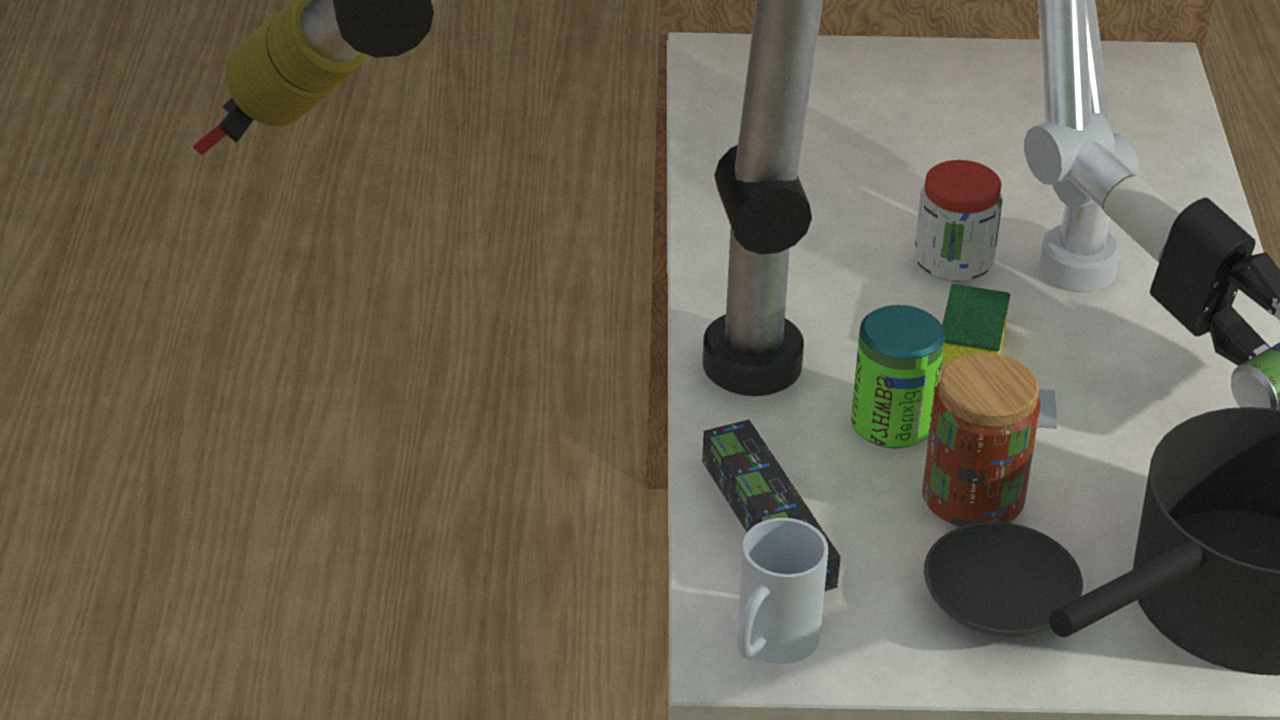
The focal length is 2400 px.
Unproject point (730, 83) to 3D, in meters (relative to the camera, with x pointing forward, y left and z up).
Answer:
(2.582, -0.097, 0.298)

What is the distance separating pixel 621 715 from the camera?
9.149ft

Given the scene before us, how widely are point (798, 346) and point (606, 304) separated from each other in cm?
123.1

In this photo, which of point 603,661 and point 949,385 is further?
point 603,661

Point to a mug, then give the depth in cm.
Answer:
(781, 591), 186.8 cm

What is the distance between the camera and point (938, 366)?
6.835ft

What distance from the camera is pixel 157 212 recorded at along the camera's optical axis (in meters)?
3.54

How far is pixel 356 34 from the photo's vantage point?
1.73 metres

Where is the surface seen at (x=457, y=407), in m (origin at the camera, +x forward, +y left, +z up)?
(3.211, 0.244, -0.064)

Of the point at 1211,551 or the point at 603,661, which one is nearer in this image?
the point at 1211,551

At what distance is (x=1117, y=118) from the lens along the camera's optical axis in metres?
2.54

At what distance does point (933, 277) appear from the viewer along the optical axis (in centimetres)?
232.0

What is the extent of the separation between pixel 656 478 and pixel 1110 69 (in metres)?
0.82

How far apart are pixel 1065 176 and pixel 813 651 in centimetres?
54.8

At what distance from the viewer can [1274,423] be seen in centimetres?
200.2

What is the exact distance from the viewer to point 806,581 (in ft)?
6.12

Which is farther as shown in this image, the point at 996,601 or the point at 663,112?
the point at 663,112

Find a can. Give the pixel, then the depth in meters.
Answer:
[896,375], 2.067 meters

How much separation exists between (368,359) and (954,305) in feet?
4.11
